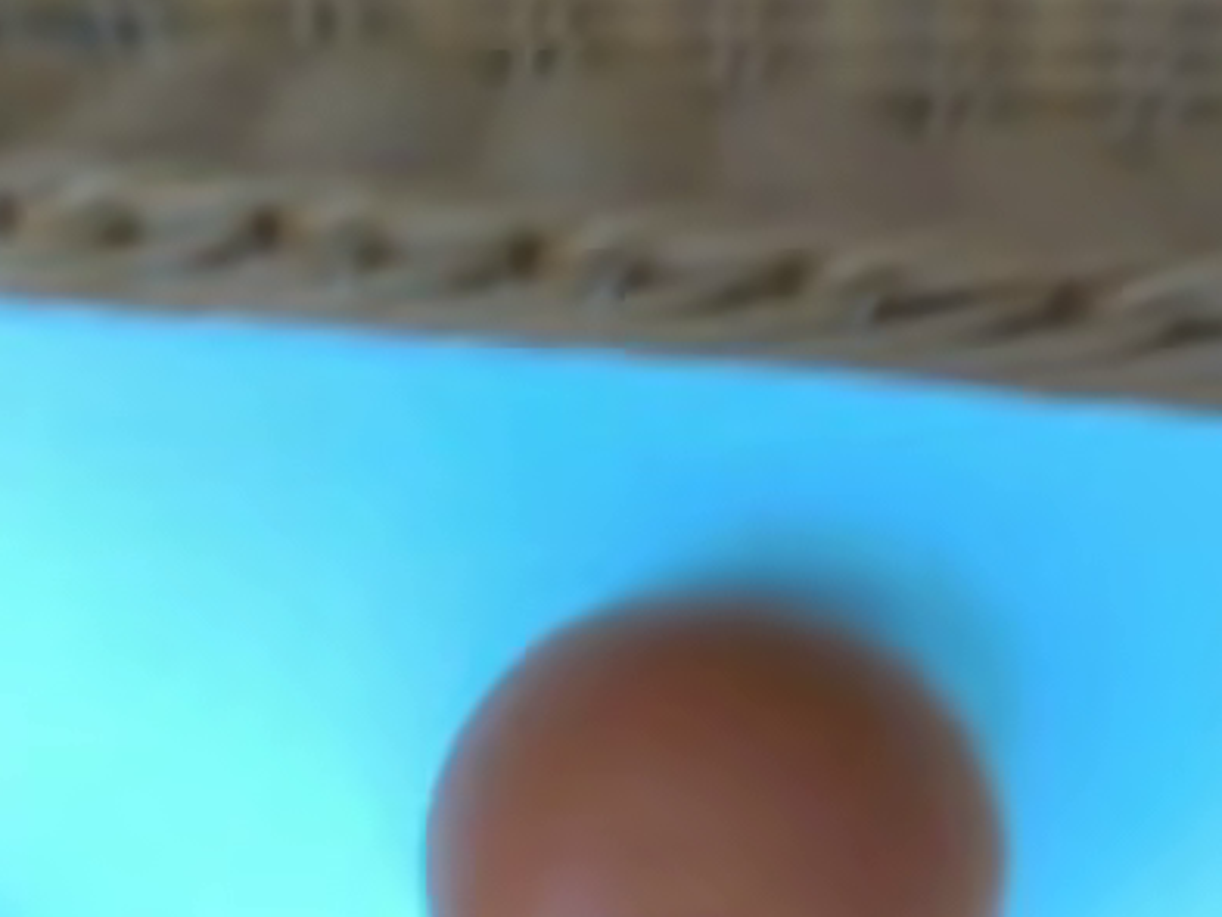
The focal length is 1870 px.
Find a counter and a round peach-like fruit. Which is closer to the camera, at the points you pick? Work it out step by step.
Counter: at (101, 638), depth ≈ 24.4 cm
Round peach-like fruit: at (716, 871), depth ≈ 19.2 cm
Comparison: 19.2 < 24.4
Closer to the camera: round peach-like fruit
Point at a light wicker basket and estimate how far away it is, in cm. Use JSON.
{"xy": [626, 247], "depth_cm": 17.0}
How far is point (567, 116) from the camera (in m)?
0.198
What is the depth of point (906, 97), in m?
0.213
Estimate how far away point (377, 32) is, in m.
0.217
